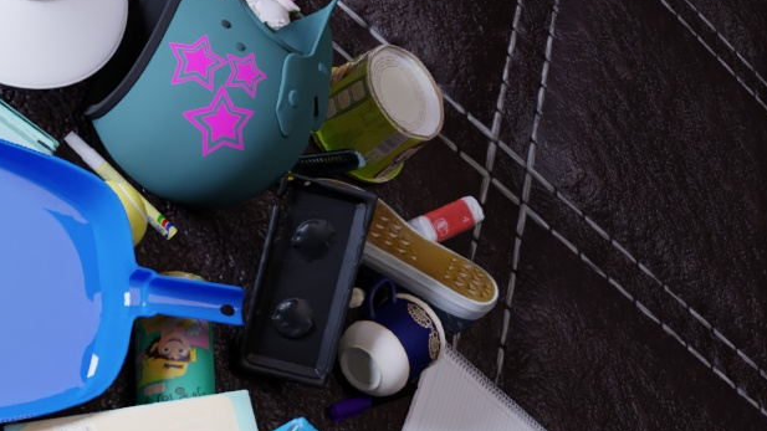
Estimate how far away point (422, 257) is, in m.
1.16
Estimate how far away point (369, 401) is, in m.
1.16
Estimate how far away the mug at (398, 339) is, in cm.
114.6
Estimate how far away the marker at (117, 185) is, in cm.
105.4
